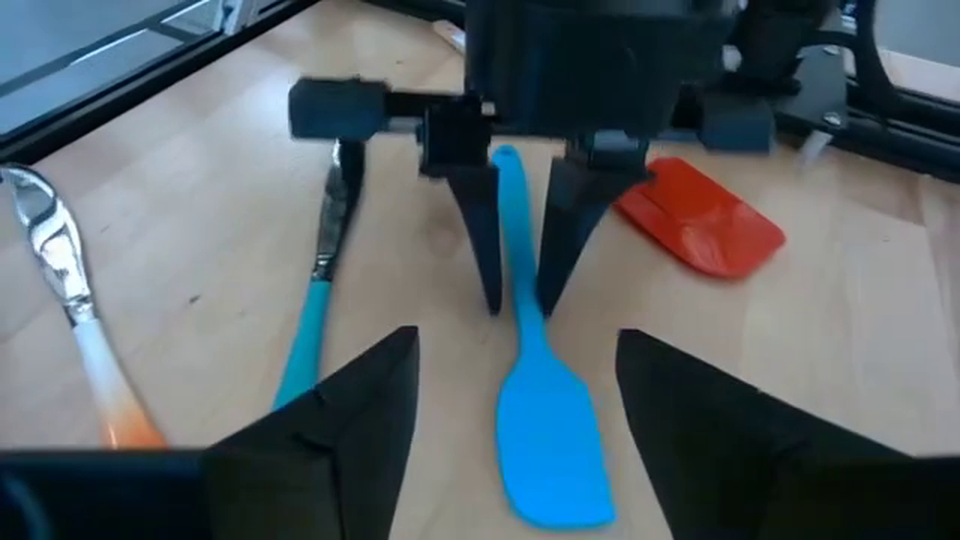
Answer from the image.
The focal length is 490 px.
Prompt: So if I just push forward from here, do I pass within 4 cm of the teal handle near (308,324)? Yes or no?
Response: No

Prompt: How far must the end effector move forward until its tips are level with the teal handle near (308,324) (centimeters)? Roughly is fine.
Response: 9

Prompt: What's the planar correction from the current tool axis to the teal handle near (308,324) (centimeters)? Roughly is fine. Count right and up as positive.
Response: [-8, -4]

